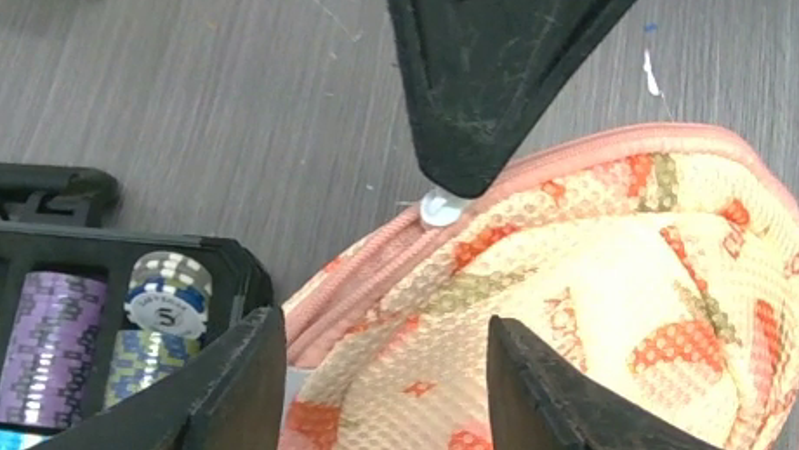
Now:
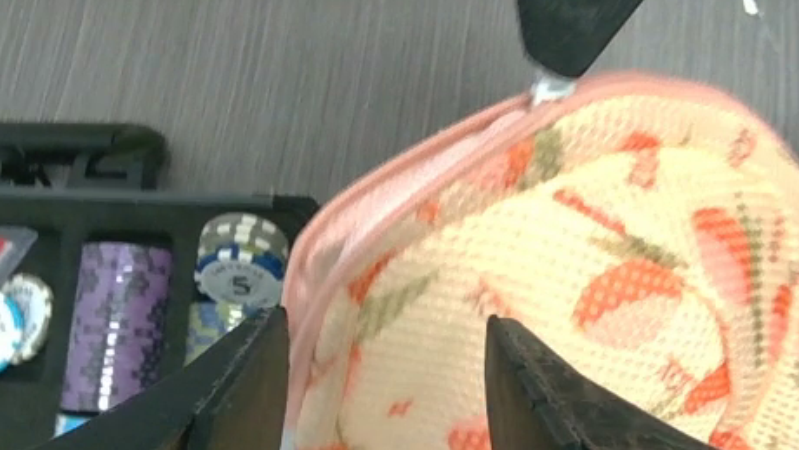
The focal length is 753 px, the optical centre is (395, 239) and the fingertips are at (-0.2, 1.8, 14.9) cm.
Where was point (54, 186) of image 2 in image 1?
[10, 220]
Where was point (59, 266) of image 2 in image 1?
[5, 292]
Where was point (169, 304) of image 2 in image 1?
[100, 330]
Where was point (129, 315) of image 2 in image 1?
[60, 338]
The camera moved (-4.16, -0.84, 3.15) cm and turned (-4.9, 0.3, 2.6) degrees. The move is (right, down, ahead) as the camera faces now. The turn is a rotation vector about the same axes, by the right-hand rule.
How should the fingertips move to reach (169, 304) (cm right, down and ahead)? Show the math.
In image 1: (100, 330)
Lens distortion: small
Corrected for the turn = (100, 330) rotated by (4.9, -0.3, -2.6) degrees = (101, 279)
Parallax in x = 101 - 169 = -68 px
Pixels from centre = 101 - 395 = -294 px
Depth = (focal length * move right - pixels from centre * move ahead) / parallax = (753 * (-4.16) - (-294) * 3.15) / (-68) = (-3132.48 - (-926.1)) / (-68) = -2206.38 / (-68) = 32.4 cm
Right of the camera = (x - centre x) * depth / focal length = (169 - 395) * 32.4 / 753 = -9.7 cm
Down from the camera = (y - centre y) * depth / focal length = (304 - 239) * 32.4 / 753 = 2.8 cm
From the fingertips = (right, down, depth) - fingertips = (-9.7, 2.8, 32.4) - (-0.2, 1.8, 14.9) = (-9.5, 1.0, 17.5) cm
Would closing now pinch that exact spot? no
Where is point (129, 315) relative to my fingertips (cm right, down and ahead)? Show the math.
In image 1: (60, 338)
Lens distortion: small
Corrected for the turn = (60, 338) rotated by (4.9, -0.3, -2.6) degrees = (61, 288)
Parallax in x = 61 - 129 = -68 px
Pixels from centre = 61 - 395 = -334 px
Depth = (focal length * move right - pixels from centre * move ahead) / parallax = (753 * (-4.16) - (-334) * 3.15) / (-68) = (-3132.48 - (-1052.1)) / (-68) = -2080.38 / (-68) = 30.6 cm
Right of the camera = (x - centre x) * depth / focal length = (129 - 395) * 30.6 / 753 = -10.8 cm
Down from the camera = (y - centre y) * depth / focal length = (315 - 239) * 30.6 / 753 = 3.1 cm
From the fingertips = (right, down, depth) - fingertips = (-10.8, 3.1, 30.6) - (-0.2, 1.8, 14.9) = (-10.6, 1.3, 15.7) cm
Would closing now pinch that exact spot? no
